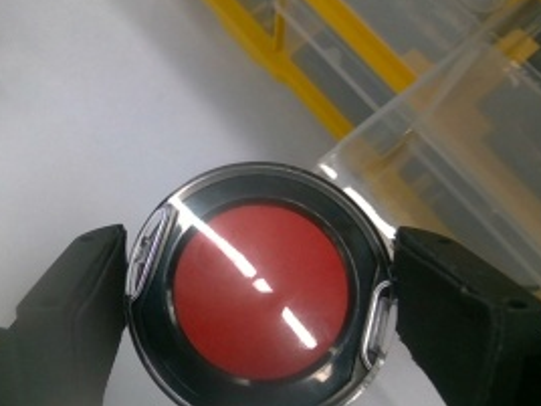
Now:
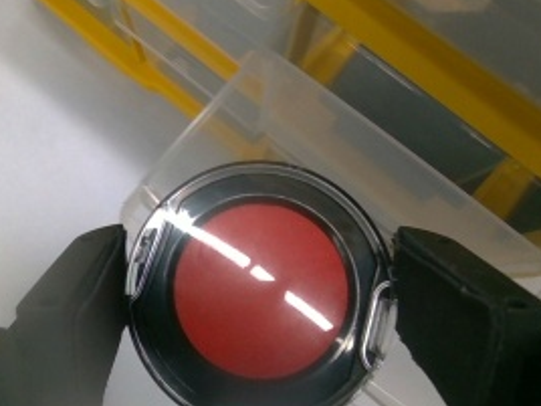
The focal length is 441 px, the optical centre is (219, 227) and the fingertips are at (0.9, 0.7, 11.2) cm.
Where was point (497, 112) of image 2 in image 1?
out of view
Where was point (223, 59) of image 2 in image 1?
[386, 52]
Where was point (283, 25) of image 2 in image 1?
[489, 18]
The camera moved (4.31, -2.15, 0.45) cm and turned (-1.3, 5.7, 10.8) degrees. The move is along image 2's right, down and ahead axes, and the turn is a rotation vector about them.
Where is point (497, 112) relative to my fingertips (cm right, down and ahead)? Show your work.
In image 1: out of view, so can't triangulate
Depth by eye ~ 12.5 cm
Right of the camera = (x - centre x) * depth / focal length = (497 - 219) * 12.5 / 441 = 7.9 cm
Down from the camera = (y - centre y) * depth / focal length = (112 - 227) * 12.5 / 441 = -3.3 cm
Offset = (right, down, depth) - fingertips = (7.9, -3.3, 12.5) - (0.9, 0.7, 11.2) = (7.0, -4.0, 1.3) cm
Would the fingertips close on that exact spot? no
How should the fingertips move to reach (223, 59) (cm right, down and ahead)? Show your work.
In image 1: (386, 52)
Lens distortion: small
With the camera's turn undone = (386, 52) rotated by (1.3, -5.7, -10.8) degrees = (304, 22)
Parallax in x = 304 - 223 = 81 px
Pixels from centre = 304 - 219 = 85 px
Depth = (focal length * move right - pixels from centre * move ahead) / parallax = (441 * 4.31 - 85 * 0.45) / 81 = (1900.71 - 38.25) / 81 = 1862.46 / 81 = 23.0 cm
Right of the camera = (x - centre x) * depth / focal length = (223 - 219) * 23.0 / 441 = 0.2 cm
Down from the camera = (y - centre y) * depth / focal length = (59 - 227) * 23.0 / 441 = -8.8 cm
Offset = (right, down, depth) - fingertips = (0.2, -8.8, 23.0) - (0.9, 0.7, 11.2) = (-0.7, -9.5, 11.8) cm
Would the fingertips close on that exact spot? no
